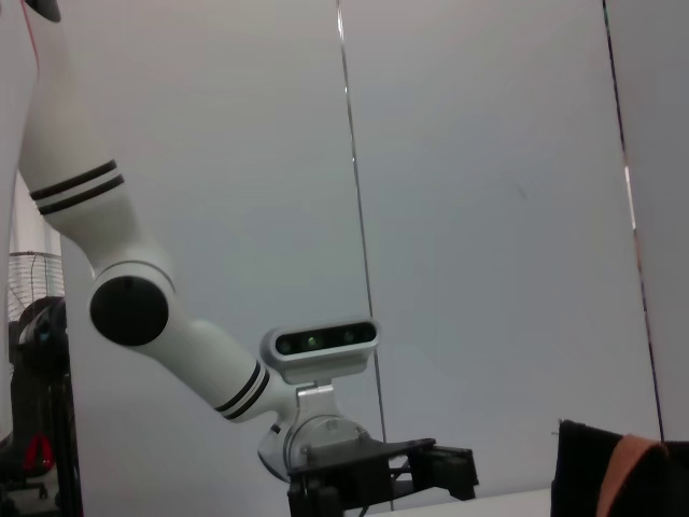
Operator: Please tell me the depth of the surface at (241, 265) as seen from the camera.
Robot: 34.8 in
Operator: So how far away from us is the surface at (631, 184) in this picture?
Robot: 37.7 in
Operator: Tell me how far into the scene the surface at (666, 375) sits, measured from the camera.
Robot: 36.3 in
